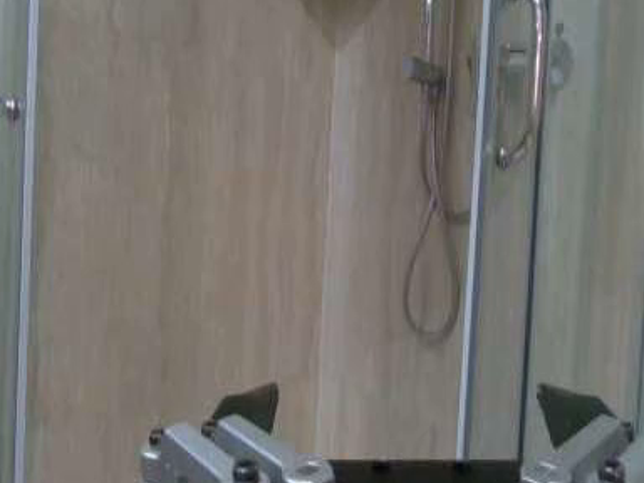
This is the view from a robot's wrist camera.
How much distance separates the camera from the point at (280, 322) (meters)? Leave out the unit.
1.41
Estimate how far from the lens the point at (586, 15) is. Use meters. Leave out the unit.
0.91
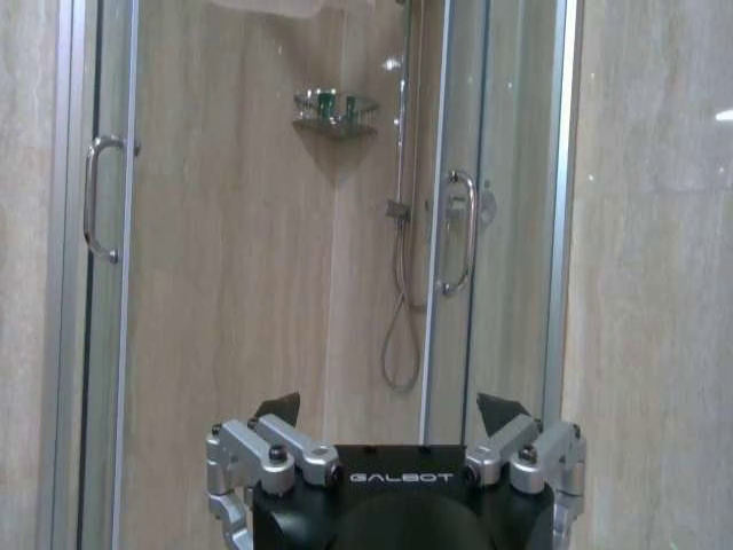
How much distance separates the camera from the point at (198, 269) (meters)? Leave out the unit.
1.13
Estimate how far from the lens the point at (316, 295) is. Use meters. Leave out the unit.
1.44
